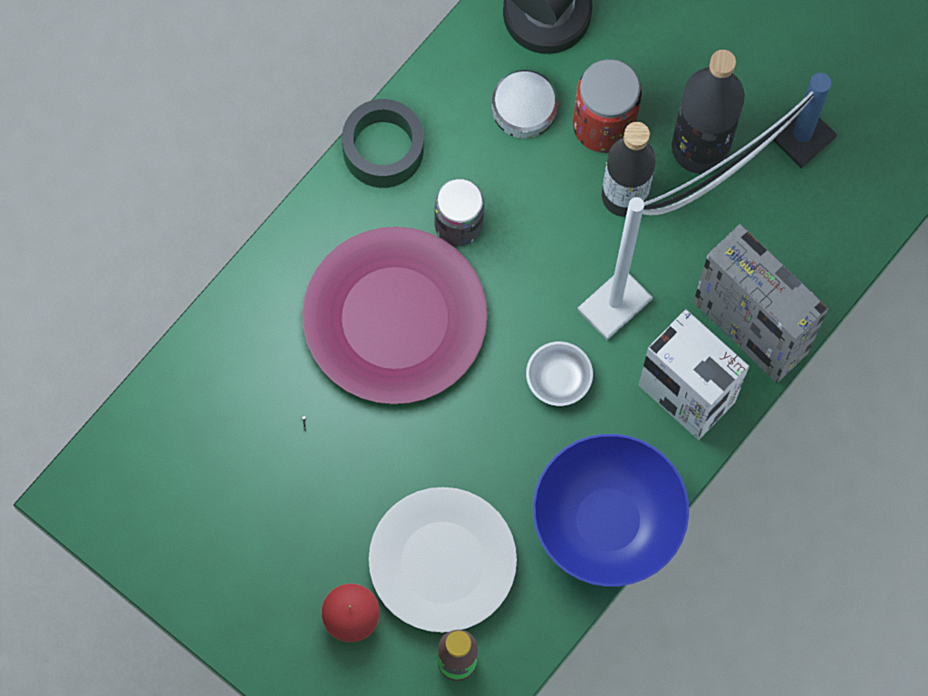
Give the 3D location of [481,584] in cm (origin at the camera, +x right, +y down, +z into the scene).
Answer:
(2.2, 29.4, 374.9)

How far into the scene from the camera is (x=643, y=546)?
3762 mm

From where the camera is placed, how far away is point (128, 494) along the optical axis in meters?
3.780

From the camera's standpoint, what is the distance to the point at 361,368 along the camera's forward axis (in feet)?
12.534

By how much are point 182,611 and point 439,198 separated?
0.607m

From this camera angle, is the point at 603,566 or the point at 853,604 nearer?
the point at 603,566

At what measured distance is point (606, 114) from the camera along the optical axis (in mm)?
3782

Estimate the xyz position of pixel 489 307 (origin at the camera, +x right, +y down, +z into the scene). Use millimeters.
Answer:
(33, -52, 3854)

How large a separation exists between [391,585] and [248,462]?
0.242 meters

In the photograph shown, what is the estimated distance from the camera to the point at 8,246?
4.861 m

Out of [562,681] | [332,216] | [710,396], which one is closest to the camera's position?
[710,396]

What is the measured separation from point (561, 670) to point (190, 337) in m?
1.110

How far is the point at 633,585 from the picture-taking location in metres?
4.723

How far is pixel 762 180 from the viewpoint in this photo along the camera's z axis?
3907 mm

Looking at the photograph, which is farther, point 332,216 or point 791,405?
point 791,405

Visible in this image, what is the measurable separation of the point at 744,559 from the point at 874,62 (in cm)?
106.0

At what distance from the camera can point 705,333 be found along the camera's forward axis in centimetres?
366.8
